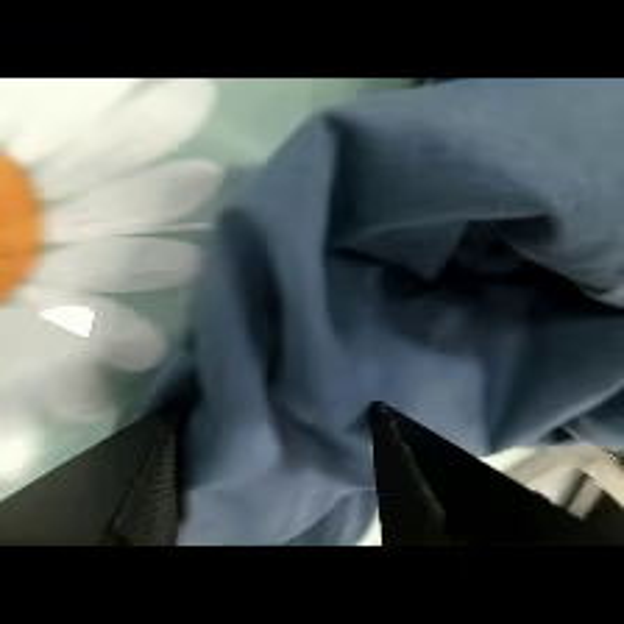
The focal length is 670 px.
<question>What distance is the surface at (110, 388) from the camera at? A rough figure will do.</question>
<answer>165 mm</answer>
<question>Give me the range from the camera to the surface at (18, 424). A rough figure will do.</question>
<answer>151 mm</answer>
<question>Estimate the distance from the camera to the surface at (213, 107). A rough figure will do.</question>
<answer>149 mm</answer>
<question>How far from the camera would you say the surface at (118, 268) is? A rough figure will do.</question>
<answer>151 mm</answer>
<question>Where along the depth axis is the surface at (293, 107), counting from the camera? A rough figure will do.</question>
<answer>164 mm</answer>
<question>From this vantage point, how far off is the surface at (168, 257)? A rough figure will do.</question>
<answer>158 mm</answer>
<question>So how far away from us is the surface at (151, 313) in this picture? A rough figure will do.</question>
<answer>162 mm</answer>
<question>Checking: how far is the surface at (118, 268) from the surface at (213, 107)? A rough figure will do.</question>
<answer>42 mm</answer>
